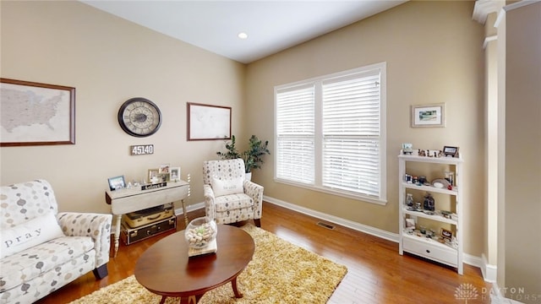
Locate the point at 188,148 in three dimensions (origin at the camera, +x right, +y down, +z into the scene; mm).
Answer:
(-1460, -68, 3525)

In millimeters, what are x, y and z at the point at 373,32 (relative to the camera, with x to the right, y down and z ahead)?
(1368, -1593, 2623)

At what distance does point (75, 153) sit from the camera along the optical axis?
2422 millimetres

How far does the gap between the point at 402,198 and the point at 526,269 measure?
3.17ft

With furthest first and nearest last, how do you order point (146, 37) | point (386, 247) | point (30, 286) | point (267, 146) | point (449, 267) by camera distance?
1. point (267, 146)
2. point (146, 37)
3. point (386, 247)
4. point (449, 267)
5. point (30, 286)

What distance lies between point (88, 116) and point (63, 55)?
2.35ft

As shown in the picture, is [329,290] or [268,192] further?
[268,192]

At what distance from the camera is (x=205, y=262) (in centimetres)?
141

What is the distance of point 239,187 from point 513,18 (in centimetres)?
313

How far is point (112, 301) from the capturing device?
157cm

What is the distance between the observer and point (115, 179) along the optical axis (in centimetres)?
258

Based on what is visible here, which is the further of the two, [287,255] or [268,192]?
[268,192]

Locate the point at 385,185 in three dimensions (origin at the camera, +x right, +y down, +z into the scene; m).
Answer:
(1.49, 0.43, 2.56)

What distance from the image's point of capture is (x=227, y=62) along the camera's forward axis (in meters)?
4.01

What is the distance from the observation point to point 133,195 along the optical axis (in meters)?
2.40

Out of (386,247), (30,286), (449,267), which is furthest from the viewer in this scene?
(386,247)

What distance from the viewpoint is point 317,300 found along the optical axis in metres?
1.57

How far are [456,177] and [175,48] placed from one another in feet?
13.7

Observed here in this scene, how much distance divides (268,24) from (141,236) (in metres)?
3.36

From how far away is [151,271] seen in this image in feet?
4.28

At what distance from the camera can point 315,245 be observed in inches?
95.5

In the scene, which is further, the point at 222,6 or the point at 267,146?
the point at 267,146

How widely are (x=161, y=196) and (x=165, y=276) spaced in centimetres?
161
